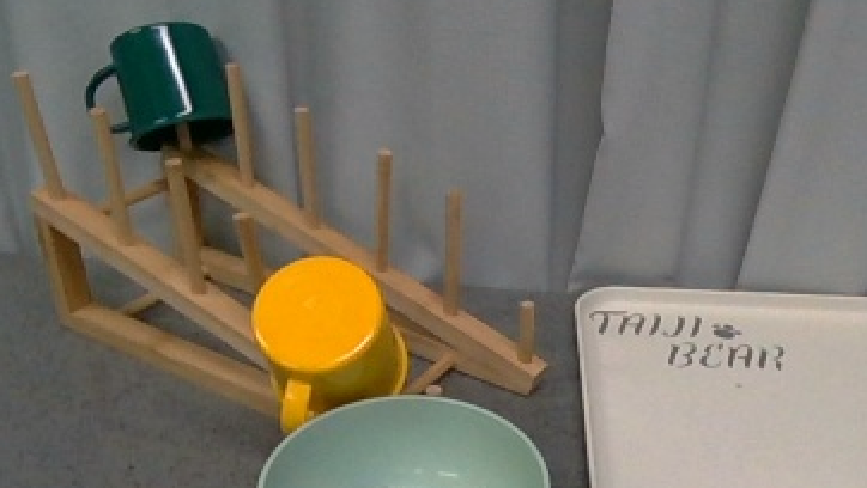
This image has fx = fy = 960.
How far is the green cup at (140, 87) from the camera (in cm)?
66.7
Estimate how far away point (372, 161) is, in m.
0.672
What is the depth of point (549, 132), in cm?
66.2
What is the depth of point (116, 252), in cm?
57.8
